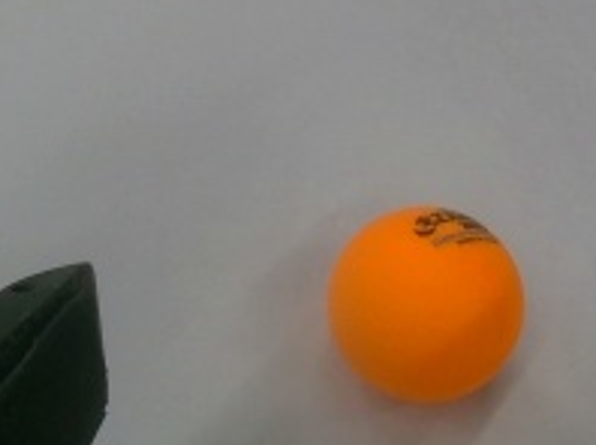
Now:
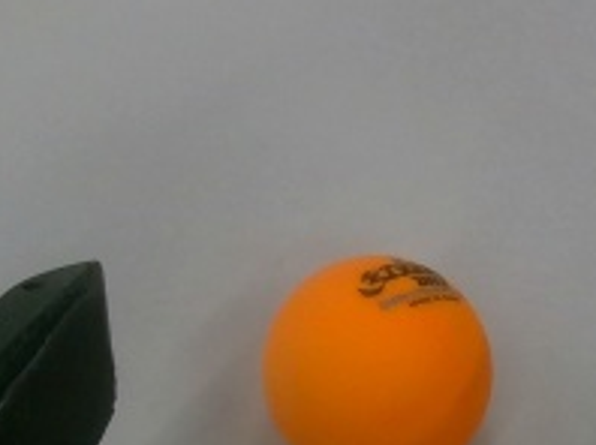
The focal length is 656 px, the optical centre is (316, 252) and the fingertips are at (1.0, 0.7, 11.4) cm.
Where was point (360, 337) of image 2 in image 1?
[414, 270]
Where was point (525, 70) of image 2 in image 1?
[549, 54]
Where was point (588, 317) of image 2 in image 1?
out of view
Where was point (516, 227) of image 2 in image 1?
[542, 191]
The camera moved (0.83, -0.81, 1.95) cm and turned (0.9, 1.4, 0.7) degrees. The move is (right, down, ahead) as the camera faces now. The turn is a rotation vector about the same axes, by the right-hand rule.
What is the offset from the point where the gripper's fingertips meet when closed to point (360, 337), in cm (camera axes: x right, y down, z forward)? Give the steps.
Same point in image 1: (414, 270)
Lens distortion: small
Corrected for the turn = (414, 270) rotated by (-0.9, -1.4, -0.7) degrees = (398, 279)
Disparity in y = 279 - 337 = -58 px
Pixels from centre = 279 - 252 = 27 px
Depth = (focal length * move down - pixels from centre * move ahead) / disparity = (656 * (-0.81) - 27 * 1.95) / (-58) = (-531.36 - 52.65) / (-58) = -584.01 / (-58) = 10.1 cm
Right of the camera = (x - centre x) * depth / focal length = (360 - 316) * 10.1 / 656 = 0.7 cm
Down from the camera = (y - centre y) * depth / focal length = (337 - 252) * 10.1 / 656 = 1.3 cm
From the fingertips = (right, down, depth) - fingertips = (0.7, 1.3, 10.1) - (1.0, 0.7, 11.4) = (-0.3, 0.6, -1.3) cm
Between the fingers? yes
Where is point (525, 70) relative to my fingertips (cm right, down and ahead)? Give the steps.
Same point in image 1: (549, 54)
Lens distortion: small
Corrected for the turn = (549, 54) rotated by (-0.9, -1.4, -0.7) degrees = (528, 64)
Disparity in y = 64 - 70 = -6 px, too small to triangulate
Depth by eye ≈ 19.6 cm
Right of the camera = (x - centre x) * depth / focal length = (525 - 316) * 19.6 / 656 = 6.2 cm
Down from the camera = (y - centre y) * depth / focal length = (70 - 252) * 19.6 / 656 = -5.4 cm
From the fingertips = (right, down, depth) - fingertips = (6.2, -5.4, 19.6) - (1.0, 0.7, 11.4) = (5.2, -6.1, 8.2) cm
Between the fingers? no
